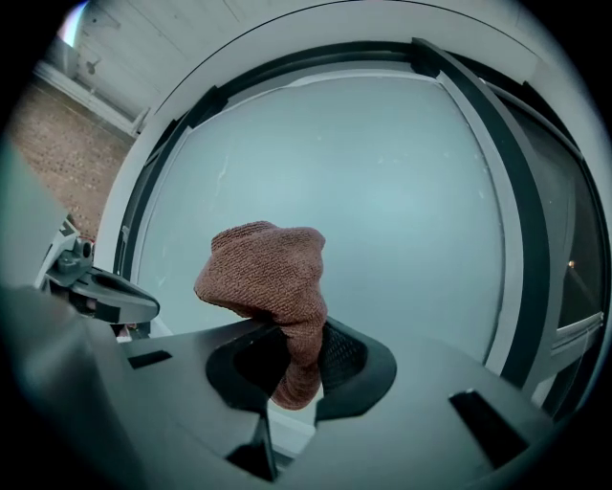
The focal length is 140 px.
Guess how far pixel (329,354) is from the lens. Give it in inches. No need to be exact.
3 in.
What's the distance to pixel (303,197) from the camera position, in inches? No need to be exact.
13 in.
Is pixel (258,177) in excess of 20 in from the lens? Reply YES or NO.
NO.
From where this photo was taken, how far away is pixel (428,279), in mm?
205 mm.
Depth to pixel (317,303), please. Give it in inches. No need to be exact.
3 in.
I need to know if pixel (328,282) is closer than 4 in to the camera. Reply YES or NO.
NO.
